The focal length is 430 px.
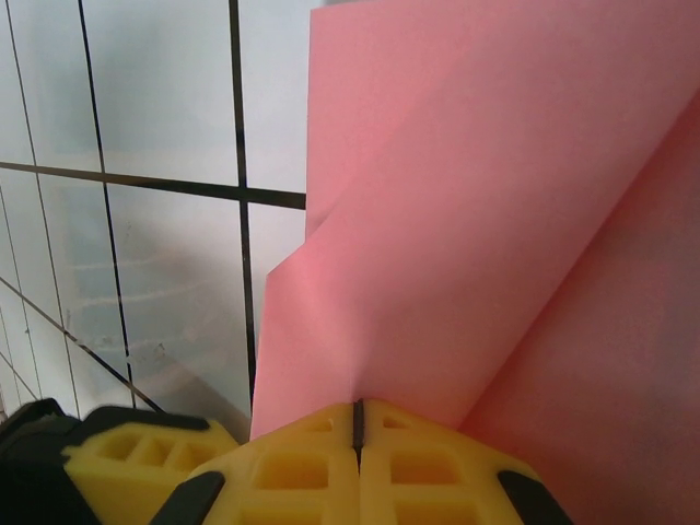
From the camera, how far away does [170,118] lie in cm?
13.8

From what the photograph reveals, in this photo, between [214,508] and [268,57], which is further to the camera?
[268,57]

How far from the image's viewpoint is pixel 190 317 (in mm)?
154

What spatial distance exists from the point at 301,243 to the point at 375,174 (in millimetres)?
33

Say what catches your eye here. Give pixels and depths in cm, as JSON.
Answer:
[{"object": "paper", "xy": [470, 219], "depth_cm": 7.2}]

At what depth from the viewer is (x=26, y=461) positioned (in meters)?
0.12

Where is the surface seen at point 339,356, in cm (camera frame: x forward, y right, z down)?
(9.5, -0.2, 2.0)

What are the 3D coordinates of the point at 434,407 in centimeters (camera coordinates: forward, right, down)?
(8.6, 1.7, 2.8)

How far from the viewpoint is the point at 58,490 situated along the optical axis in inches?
4.80

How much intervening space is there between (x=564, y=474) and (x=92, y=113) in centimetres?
20.4

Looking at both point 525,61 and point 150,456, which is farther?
point 150,456

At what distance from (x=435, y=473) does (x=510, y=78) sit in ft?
0.21

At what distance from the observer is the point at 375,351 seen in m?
0.09

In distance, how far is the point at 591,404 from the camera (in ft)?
0.23

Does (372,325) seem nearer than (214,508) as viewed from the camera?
No

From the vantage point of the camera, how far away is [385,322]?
0.09 meters

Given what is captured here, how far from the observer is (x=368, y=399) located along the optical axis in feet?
0.29

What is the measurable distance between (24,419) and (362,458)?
144mm
